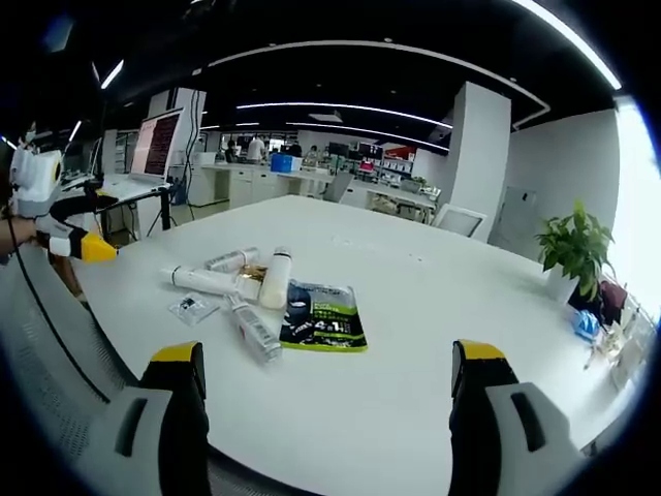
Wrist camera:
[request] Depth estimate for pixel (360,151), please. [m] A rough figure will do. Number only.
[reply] 4.84
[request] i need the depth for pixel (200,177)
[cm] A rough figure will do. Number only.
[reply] 299
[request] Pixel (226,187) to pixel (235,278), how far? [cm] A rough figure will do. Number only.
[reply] 376
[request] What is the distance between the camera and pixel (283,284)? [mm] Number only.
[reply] 327
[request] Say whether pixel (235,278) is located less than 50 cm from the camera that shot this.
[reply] yes
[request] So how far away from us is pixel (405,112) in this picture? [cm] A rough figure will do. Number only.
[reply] 389
